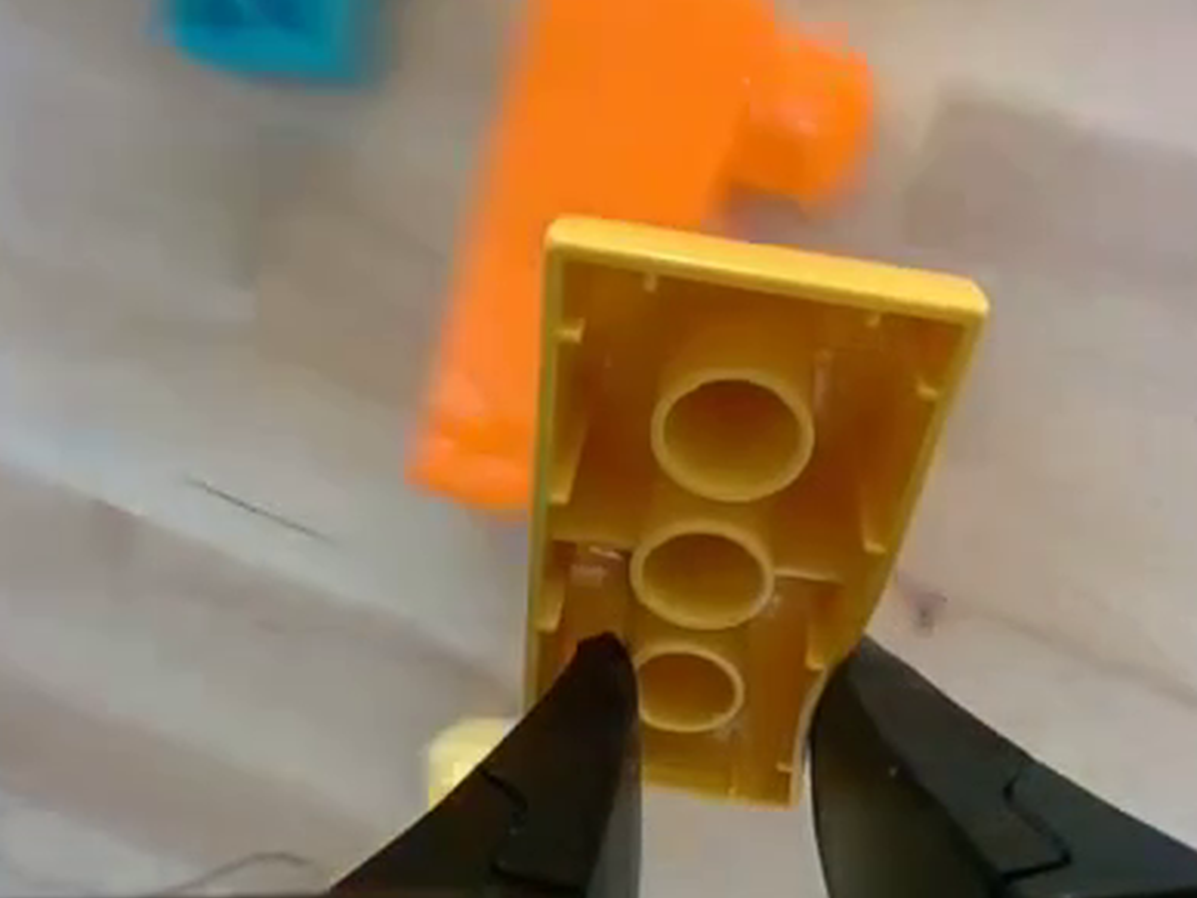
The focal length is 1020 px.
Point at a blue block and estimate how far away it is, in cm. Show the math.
Position in the image: (269, 23)
Edge pixels: (171, 27), (377, 27)
Size in pixels = 377 - 171 = 206 px
Actual size ≈ 3.8 cm
Depth = focal length * actual size / size in pixels = 1020 * 3.8 / 206 = 18.8 cm
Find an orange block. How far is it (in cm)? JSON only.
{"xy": [674, 106], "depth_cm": 16.0}
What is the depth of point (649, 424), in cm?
9.5
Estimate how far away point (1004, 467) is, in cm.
18.7
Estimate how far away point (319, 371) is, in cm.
20.9
